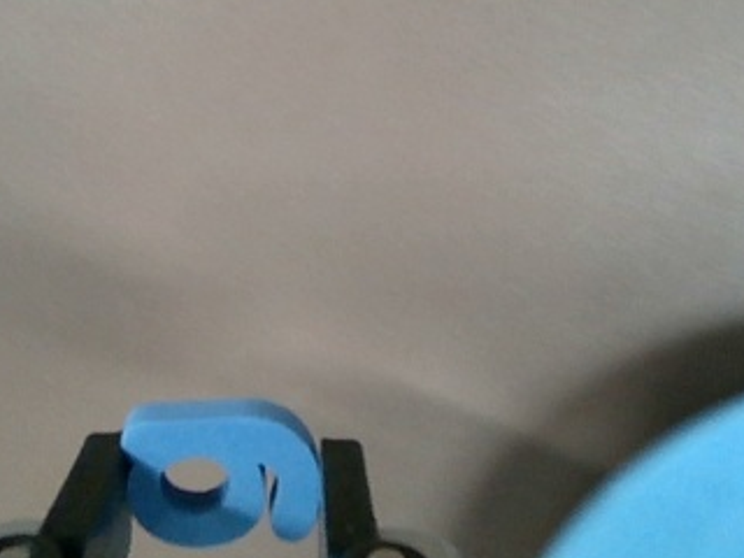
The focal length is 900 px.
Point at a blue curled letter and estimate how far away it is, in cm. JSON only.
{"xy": [254, 438], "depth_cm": 14.9}
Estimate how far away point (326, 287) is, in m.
0.22
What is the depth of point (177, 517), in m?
0.15
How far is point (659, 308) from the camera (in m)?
0.22
